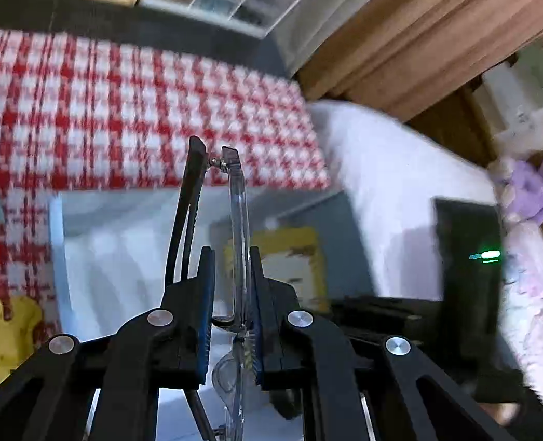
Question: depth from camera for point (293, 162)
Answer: The camera is 328 millimeters from point (293, 162).

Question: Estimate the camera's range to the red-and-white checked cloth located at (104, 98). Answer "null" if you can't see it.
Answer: I'd say 213 millimeters.

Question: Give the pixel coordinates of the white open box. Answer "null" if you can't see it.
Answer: (83, 248)

